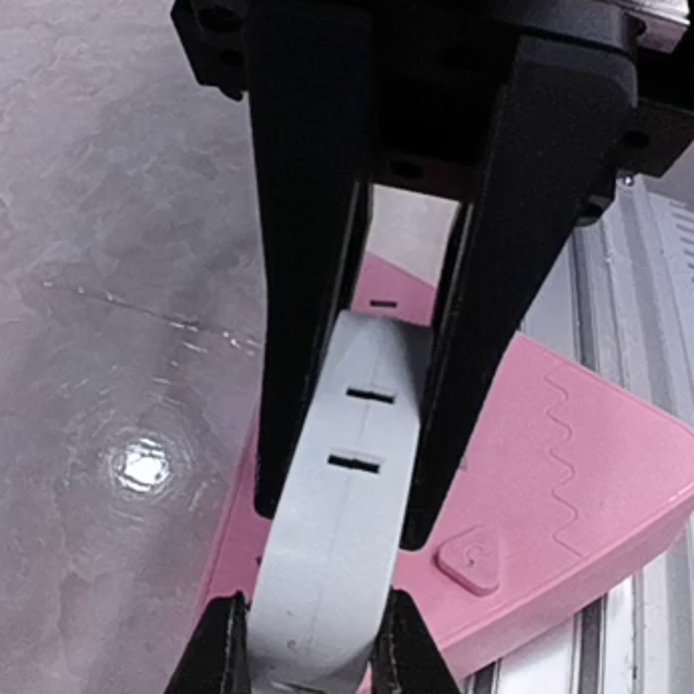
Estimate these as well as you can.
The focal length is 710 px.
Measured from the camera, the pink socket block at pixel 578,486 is 14 centimeters away.
